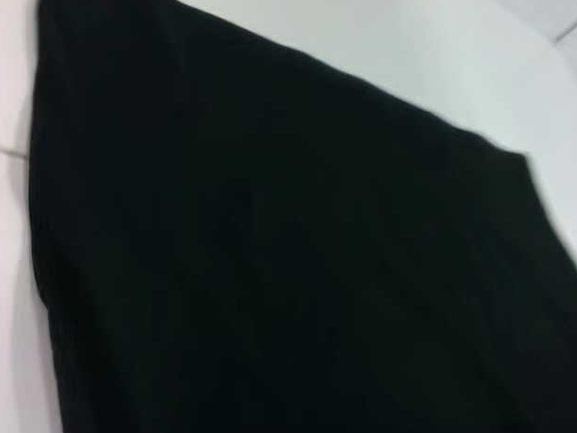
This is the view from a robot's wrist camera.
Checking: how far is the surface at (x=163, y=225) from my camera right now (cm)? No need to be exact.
About 30 centimetres
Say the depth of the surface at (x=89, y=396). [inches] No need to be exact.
About 9 inches
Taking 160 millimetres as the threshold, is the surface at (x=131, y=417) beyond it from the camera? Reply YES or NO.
YES
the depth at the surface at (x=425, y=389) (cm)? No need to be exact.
About 36 centimetres
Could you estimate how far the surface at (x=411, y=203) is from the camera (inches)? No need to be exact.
About 18 inches
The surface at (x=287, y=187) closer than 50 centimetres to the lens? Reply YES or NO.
YES
